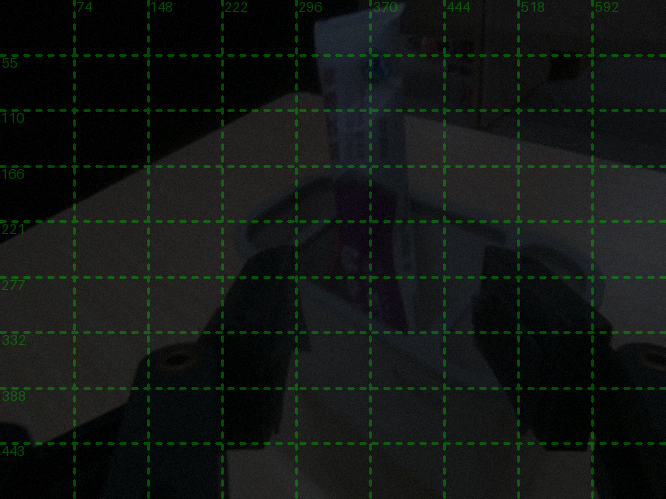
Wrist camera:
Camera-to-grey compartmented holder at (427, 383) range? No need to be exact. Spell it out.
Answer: fifteen centimetres
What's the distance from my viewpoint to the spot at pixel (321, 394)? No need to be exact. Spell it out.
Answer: twenty-five centimetres
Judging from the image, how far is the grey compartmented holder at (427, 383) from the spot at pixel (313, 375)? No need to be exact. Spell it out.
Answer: ten centimetres
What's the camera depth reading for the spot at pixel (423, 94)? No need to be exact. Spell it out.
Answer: one hundred eighty-seven centimetres
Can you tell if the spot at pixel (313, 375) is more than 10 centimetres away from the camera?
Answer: yes
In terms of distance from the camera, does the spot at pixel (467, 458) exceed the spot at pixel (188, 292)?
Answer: no
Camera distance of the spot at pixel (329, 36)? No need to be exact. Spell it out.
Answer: eighteen centimetres
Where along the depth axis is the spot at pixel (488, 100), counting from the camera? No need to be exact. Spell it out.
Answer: one hundred fifty-three centimetres
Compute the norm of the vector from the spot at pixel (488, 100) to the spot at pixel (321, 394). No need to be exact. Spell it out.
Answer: one hundred fifty-one centimetres
